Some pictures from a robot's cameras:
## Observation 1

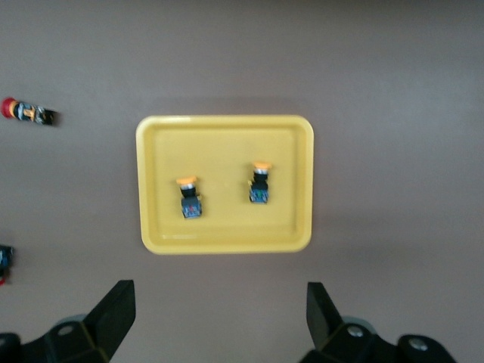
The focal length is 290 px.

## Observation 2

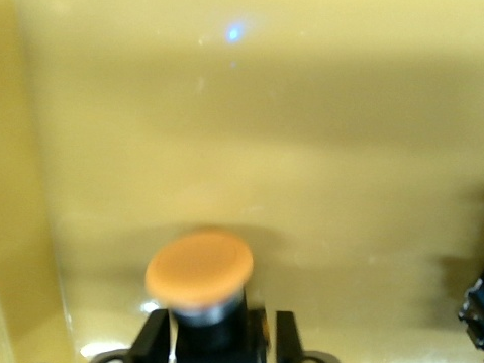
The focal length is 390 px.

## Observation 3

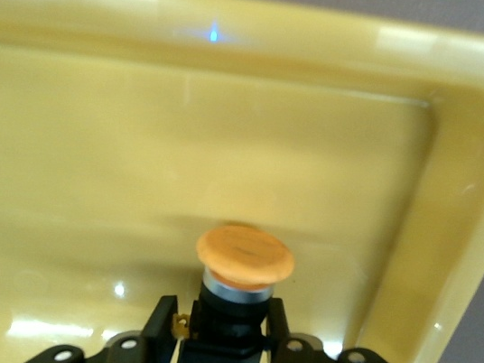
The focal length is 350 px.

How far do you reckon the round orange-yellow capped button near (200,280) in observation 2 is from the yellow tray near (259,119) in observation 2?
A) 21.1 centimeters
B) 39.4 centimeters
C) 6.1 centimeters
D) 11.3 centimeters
C
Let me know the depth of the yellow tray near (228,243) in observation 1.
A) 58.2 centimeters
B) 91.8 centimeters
A
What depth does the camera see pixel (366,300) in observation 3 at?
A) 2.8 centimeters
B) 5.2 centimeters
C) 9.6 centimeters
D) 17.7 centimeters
D
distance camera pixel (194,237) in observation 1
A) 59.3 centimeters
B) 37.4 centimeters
A
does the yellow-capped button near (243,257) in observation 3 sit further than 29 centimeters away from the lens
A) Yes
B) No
B
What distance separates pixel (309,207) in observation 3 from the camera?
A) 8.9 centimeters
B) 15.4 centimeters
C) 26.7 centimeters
B
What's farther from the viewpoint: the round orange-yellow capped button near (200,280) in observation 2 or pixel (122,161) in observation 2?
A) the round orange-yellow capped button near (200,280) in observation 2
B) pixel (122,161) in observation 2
B
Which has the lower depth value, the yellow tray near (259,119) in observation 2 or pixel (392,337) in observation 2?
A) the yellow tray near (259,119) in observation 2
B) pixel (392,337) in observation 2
A
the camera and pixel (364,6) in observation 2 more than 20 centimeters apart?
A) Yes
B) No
B
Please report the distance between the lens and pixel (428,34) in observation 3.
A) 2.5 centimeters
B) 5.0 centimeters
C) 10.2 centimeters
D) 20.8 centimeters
C
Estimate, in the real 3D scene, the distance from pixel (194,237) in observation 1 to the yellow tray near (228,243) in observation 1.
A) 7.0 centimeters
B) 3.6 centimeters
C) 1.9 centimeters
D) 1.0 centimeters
A
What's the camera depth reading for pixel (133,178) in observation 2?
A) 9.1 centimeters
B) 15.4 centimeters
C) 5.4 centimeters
B
